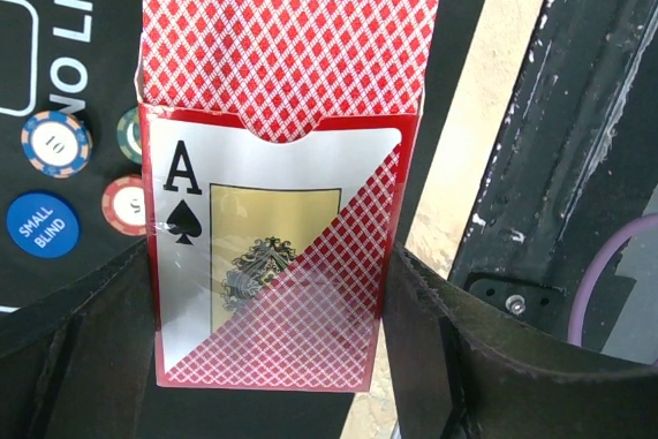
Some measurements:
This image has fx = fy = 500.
Set the gripper width for the blue button: how wide is it?
Answer:
Approximately 0.049 m.
Estimate how far the red chip at (x=125, y=211) lies from the blue button at (x=43, y=222) in the physical scene.
Answer:
roughly 0.064 m
Along the viewing direction, how far away is the blue button?
Answer:
The camera is 0.331 m from the blue button.
